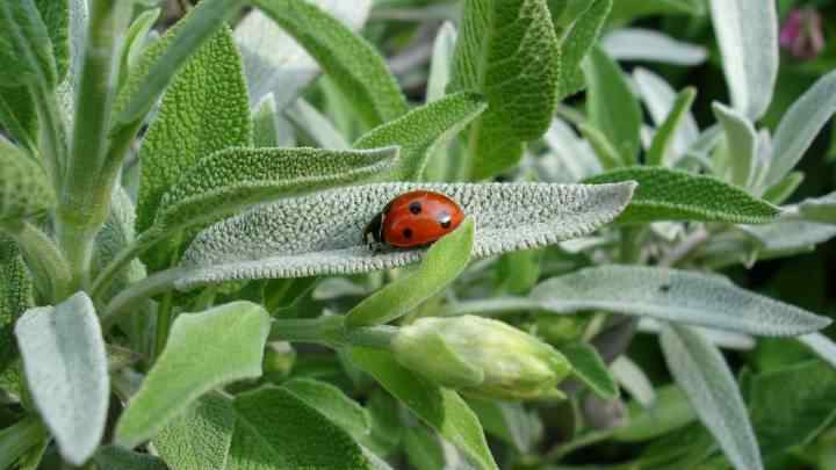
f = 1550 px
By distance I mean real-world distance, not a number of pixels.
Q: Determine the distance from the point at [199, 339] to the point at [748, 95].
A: 87mm
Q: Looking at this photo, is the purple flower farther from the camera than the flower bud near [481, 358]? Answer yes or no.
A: yes
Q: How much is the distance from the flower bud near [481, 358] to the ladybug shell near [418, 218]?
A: 12mm
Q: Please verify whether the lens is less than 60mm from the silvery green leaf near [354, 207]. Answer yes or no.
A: no
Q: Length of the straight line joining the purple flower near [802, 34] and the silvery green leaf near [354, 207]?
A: 133mm
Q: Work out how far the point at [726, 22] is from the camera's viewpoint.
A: 178mm
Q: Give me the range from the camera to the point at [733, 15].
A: 178mm
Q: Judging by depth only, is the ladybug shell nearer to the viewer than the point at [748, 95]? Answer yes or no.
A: yes
